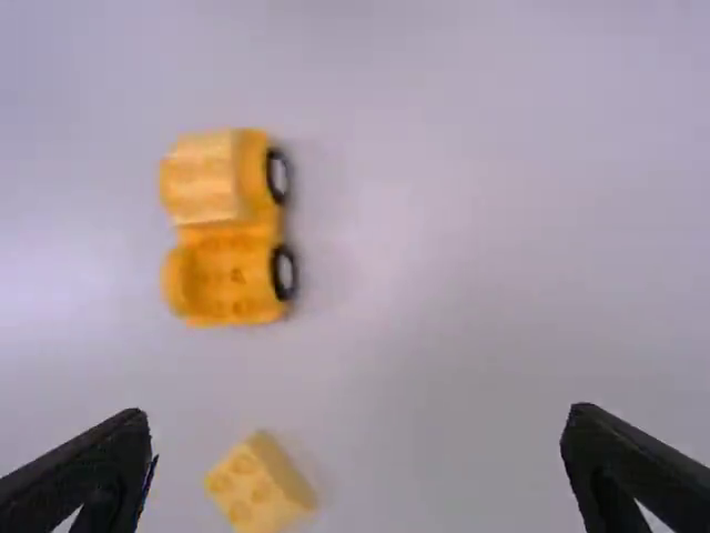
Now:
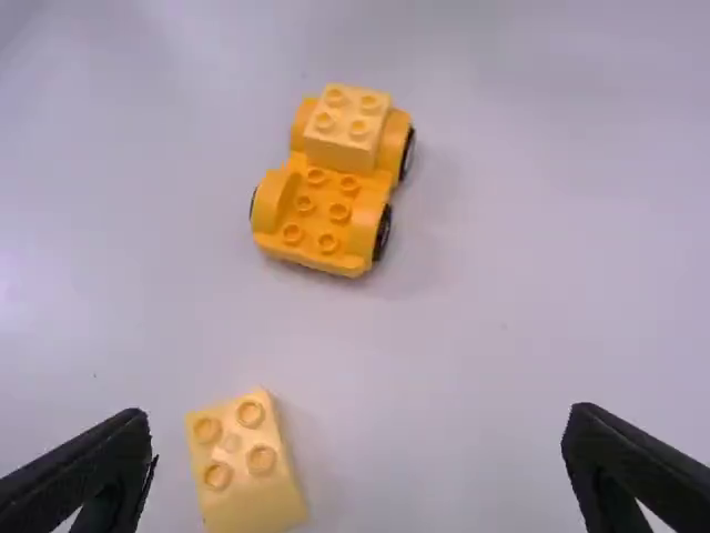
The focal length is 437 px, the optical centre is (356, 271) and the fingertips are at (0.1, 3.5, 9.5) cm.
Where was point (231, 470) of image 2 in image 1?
[244, 505]
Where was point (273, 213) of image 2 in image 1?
[185, 303]
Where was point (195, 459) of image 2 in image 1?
[221, 505]
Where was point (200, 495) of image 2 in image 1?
[233, 528]
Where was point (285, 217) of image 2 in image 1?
[198, 297]
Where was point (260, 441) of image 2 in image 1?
[255, 480]
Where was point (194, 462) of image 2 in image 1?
[221, 508]
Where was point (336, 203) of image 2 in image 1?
[234, 266]
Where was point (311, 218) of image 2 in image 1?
[219, 287]
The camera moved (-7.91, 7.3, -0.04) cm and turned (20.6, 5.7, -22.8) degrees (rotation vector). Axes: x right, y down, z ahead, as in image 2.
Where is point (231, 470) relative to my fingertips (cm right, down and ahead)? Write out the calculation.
Match in image 1: (244, 505)
Lens distortion: small
Corrected for the turn = (244, 505) rotated by (-20.6, -5.7, 22.8) degrees = (2, 678)
Shift in x = 2 - 231 = -229 px
Pixels from centre = 2 - 356 = -354 px
Depth = (focal length * move right - pixels from centre * move ahead) / shift = (437 * (-7.91) - (-354) * (-0.04)) / (-229) = (-3456.67 - 14.16) / (-229) = -3470.83 / (-229) = 15.2 cm
Right of the camera = (x - centre x) * depth / focal length = (231 - 356) * 15.2 / 437 = -4.3 cm
Down from the camera = (y - centre y) * depth / focal length = (470 - 271) * 15.2 / 437 = 6.9 cm
Offset = (right, down, depth) - fingertips = (-4.3, 6.9, 15.2) - (0.1, 3.5, 9.5) = (-4.4, 3.4, 5.7) cm
If I closed now, would that point be between the fingertips? no
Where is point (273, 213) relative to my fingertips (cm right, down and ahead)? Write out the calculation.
Match in image 1: (185, 303)
Lens distortion: small
Corrected for the turn = (185, 303) rotated by (-20.6, -5.7, 22.8) degrees = (88, 384)
Shift in x = 88 - 273 = -185 px
Pixels from centre = 88 - 356 = -268 px
Depth = (focal length * move right - pixels from centre * move ahead) / shift = (437 * (-7.91) - (-268) * (-0.04)) / (-185) = (-3456.67 - 10.72) / (-185) = -3467.39 / (-185) = 18.7 cm
Right of the camera = (x - centre x) * depth / focal length = (273 - 356) * 18.7 / 437 = -3.6 cm
Down from the camera = (y - centre y) * depth / focal length = (213 - 271) * 18.7 / 437 = -2.5 cm
Offset = (right, down, depth) - fingertips = (-3.6, -2.5, 18.7) - (0.1, 3.5, 9.5) = (-3.7, -6.0, 9.2) cm
If I closed now, would that point be between the fingertips? no
